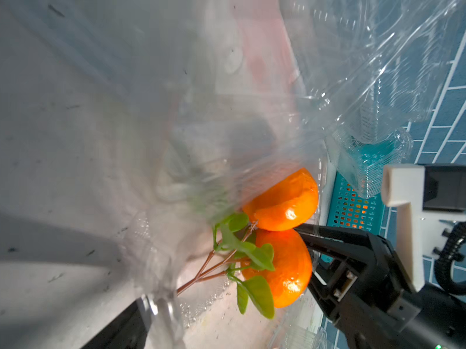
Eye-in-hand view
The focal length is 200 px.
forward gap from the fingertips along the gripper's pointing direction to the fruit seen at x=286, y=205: 5.6 centimeters.
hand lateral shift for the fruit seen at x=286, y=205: Right by 2.8 centimeters.
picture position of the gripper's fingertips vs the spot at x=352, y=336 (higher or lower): Higher.
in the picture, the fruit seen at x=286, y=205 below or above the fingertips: Above.
